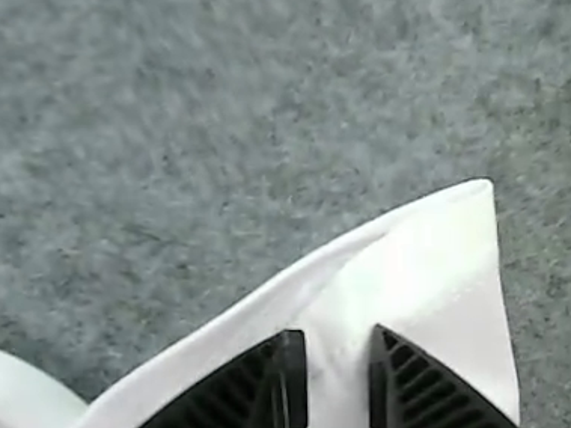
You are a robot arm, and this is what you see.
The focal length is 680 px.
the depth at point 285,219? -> That's 136 mm.
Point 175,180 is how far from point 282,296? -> Just about 30 mm.
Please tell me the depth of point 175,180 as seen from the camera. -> Estimated at 132 mm.
